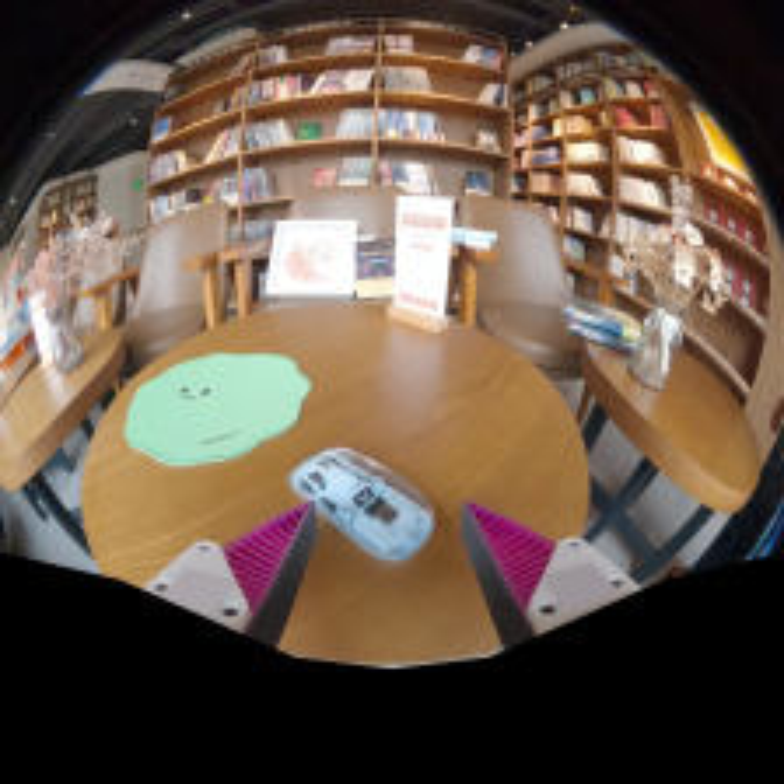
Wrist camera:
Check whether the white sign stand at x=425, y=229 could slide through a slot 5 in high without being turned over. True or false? False.
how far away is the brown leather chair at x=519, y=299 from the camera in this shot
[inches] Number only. 42.5
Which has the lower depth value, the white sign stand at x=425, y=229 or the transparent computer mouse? transparent computer mouse
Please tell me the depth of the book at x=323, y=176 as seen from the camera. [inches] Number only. 67.4
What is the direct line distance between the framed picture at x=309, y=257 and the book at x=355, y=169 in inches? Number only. 41.7
